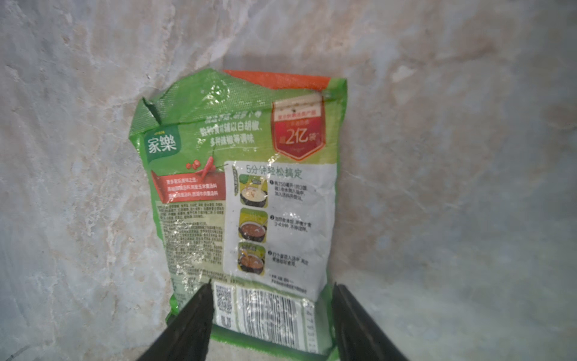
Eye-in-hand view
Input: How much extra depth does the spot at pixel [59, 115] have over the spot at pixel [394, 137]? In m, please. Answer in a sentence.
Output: Subtracting the depth of the spot at pixel [394, 137] from that of the spot at pixel [59, 115] gives 0.057 m.
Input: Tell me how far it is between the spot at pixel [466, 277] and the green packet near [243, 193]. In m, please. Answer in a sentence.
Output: The 3D distance between the spot at pixel [466, 277] and the green packet near [243, 193] comes to 0.110 m.
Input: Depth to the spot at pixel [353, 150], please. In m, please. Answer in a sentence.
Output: In camera coordinates, the spot at pixel [353, 150] has a depth of 0.095 m.
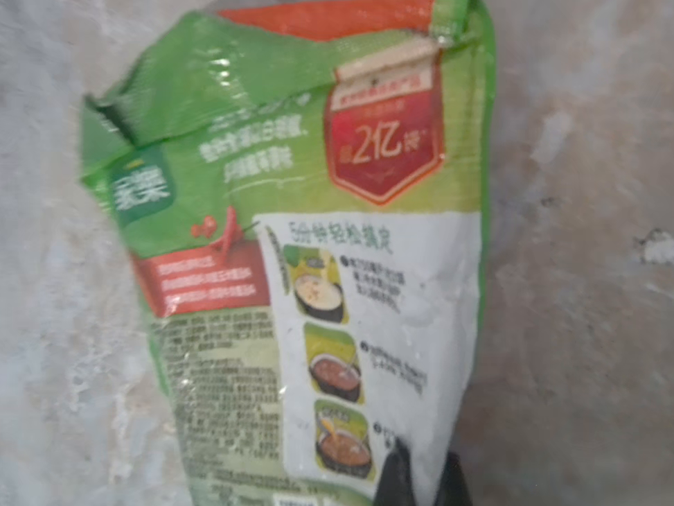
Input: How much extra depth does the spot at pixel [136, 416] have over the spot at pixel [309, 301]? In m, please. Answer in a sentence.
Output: Subtracting the depth of the spot at pixel [309, 301] from that of the spot at pixel [136, 416] gives 0.068 m.
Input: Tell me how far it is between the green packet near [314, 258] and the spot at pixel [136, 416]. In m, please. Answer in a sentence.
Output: The 3D distance between the green packet near [314, 258] and the spot at pixel [136, 416] comes to 0.105 m.
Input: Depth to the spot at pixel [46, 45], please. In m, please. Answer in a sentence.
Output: In camera coordinates, the spot at pixel [46, 45] has a depth of 0.155 m.
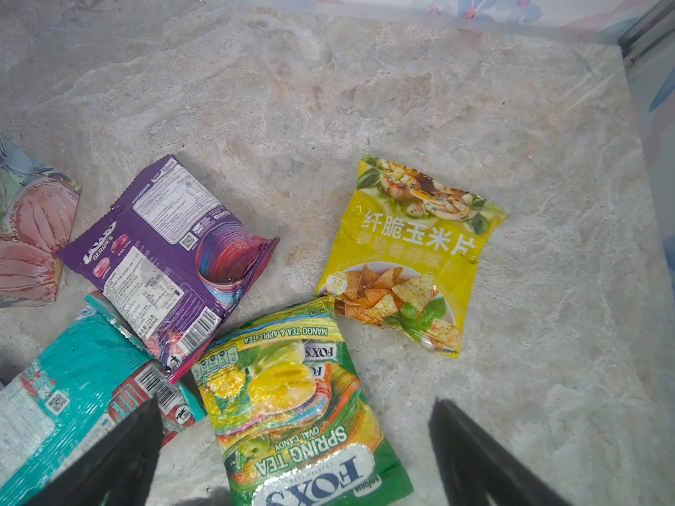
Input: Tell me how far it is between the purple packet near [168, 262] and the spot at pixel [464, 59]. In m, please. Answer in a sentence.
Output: The 3D distance between the purple packet near [168, 262] and the spot at pixel [464, 59] comes to 0.389 m.
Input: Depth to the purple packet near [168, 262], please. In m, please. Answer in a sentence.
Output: In camera coordinates, the purple packet near [168, 262] has a depth of 0.217 m.
